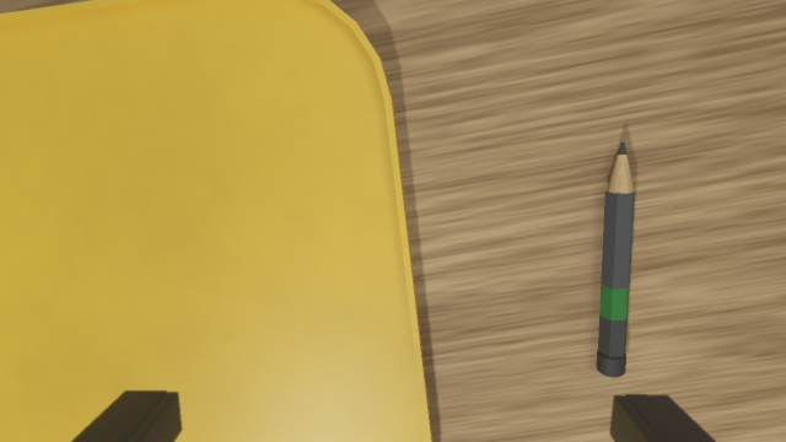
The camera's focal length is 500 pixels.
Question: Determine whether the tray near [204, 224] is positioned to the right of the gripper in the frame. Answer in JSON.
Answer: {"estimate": false}

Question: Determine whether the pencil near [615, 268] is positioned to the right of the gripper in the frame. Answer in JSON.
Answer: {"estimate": true}

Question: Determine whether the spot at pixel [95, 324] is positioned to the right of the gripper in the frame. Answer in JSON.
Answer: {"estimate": false}

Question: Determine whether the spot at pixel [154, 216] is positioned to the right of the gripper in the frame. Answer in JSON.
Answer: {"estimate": false}

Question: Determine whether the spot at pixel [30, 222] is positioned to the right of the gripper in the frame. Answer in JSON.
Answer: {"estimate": false}

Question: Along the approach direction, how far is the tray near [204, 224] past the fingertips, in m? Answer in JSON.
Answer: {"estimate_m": 0.099}

